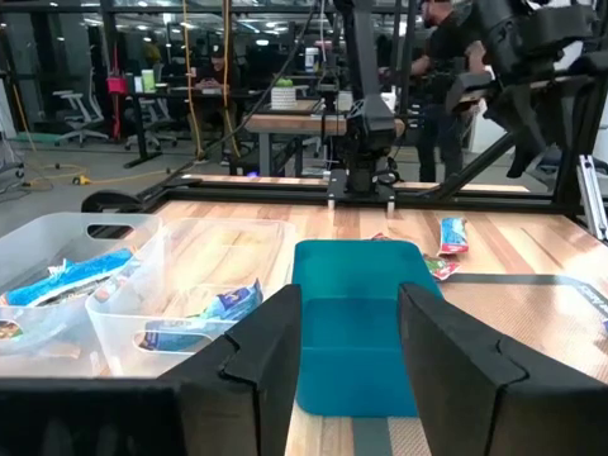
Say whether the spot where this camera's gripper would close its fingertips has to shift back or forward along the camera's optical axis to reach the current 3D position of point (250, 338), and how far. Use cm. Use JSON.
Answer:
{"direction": "back", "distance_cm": 3.6}

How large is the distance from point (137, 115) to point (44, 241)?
367.6cm

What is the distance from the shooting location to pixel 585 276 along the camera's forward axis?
1.631 feet

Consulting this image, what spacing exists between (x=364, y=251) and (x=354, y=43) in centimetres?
41.7

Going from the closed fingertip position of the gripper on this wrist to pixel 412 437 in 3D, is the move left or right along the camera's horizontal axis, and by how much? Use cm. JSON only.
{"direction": "right", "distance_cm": 6.2}

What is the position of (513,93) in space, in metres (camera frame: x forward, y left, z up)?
(0.425, -0.221, 0.142)

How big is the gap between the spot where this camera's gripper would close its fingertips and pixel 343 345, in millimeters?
286

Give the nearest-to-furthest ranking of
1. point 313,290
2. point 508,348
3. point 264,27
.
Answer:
point 508,348
point 313,290
point 264,27

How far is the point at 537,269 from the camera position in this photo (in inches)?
20.31

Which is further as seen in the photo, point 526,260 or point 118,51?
point 118,51

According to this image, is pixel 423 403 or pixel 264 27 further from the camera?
pixel 264 27

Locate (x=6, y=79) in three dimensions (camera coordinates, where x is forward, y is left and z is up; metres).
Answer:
(3.743, 2.667, 1.337)

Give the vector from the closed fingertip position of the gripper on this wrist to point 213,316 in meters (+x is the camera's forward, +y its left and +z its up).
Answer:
(0.264, 0.095, -0.060)

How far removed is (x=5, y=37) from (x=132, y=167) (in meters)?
1.648

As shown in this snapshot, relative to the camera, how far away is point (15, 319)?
289 millimetres

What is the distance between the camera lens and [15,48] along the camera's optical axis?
12.907ft

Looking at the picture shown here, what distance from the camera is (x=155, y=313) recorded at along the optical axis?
42.6 cm

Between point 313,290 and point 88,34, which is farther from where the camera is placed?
point 88,34

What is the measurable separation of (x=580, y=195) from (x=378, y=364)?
61.2 centimetres

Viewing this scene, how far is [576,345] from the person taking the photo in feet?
1.223

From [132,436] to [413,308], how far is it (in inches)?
2.63

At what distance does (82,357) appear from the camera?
0.335 m

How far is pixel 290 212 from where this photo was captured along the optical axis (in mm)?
722

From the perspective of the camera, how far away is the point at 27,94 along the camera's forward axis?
4.038 m

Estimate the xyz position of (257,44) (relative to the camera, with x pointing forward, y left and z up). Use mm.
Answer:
(3490, 388, 1550)

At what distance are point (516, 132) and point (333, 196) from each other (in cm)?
34.6

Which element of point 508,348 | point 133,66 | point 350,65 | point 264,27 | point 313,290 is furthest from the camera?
point 133,66
